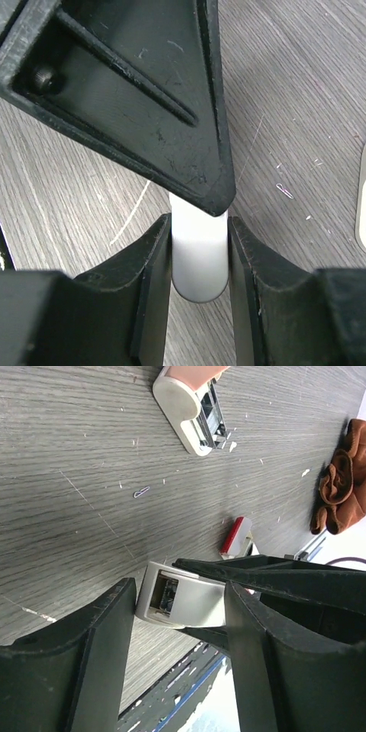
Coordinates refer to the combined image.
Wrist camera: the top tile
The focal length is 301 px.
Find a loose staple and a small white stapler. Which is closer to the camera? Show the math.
Loose staple: pixel (285, 191), depth ≈ 17.6 cm
Small white stapler: pixel (199, 263), depth ≈ 11.4 cm
Compare the depths: 11.4 < 17.6
Closer: small white stapler
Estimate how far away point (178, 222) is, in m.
0.12
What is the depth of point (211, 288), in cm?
11.3
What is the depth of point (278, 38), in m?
0.20
